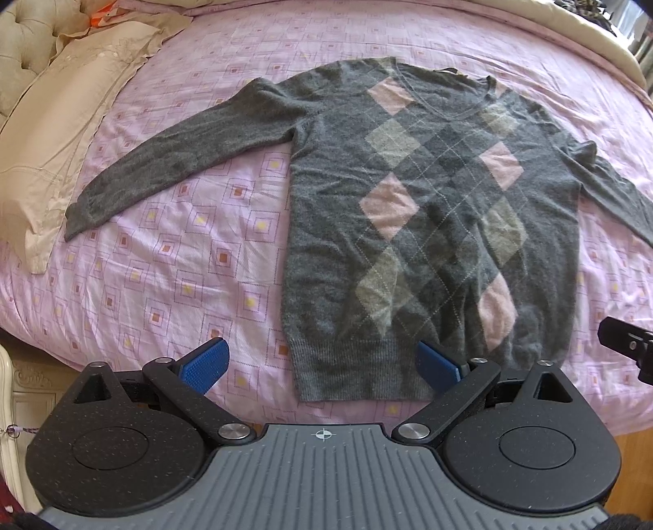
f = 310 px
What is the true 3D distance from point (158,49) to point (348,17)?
463 millimetres
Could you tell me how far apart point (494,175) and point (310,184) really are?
236 millimetres
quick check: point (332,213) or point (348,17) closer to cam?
Point (332,213)
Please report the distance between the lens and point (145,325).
323 millimetres
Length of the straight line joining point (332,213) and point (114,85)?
629 millimetres
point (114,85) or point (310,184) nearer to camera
Point (310,184)
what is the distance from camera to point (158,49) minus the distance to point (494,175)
186 millimetres
